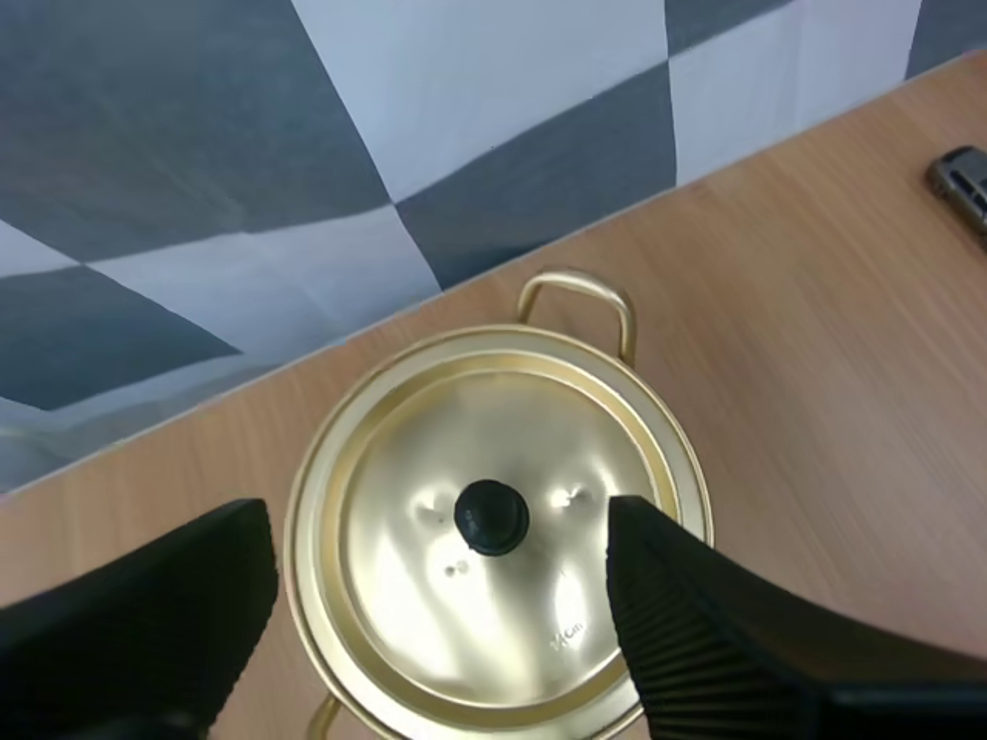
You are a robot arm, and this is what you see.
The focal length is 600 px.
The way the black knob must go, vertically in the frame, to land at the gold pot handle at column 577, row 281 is up.
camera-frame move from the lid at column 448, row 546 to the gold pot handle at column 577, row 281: 2.1 inches right, 4.2 inches up and 0.3 inches forward
